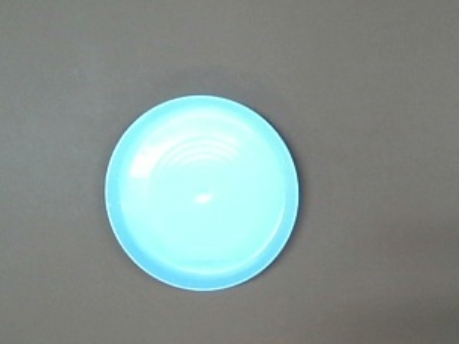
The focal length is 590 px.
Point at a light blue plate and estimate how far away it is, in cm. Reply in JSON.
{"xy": [202, 176], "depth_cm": 56.9}
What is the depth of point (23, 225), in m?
0.585
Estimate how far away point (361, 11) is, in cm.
55.4
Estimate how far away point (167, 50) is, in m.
0.562
